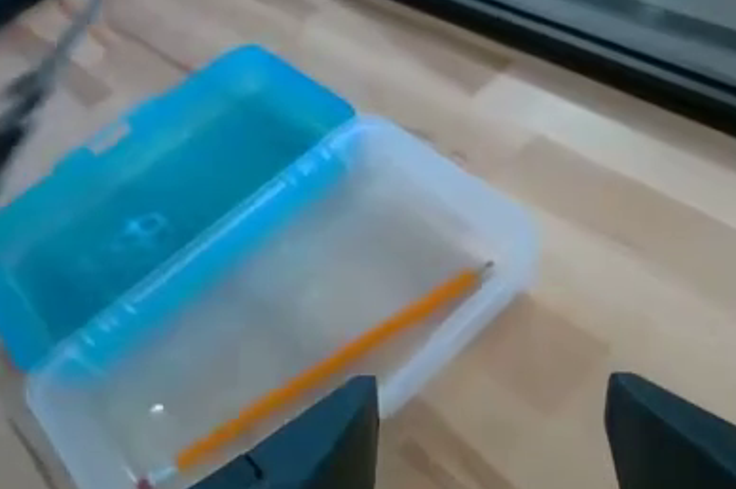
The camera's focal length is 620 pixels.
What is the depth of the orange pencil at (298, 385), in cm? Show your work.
True size ≈ 19.4 cm
Edges: (137, 487), (490, 265)
Apparent size = √((490 - 137)² + (487 - 265)²) = 417 px
Distance from the camera = focal length × true size / apparent size = 620 × 19.4 / 417 = 28.8 cm
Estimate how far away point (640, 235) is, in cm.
30.2
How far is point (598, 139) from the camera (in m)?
0.341
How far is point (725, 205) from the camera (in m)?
0.303
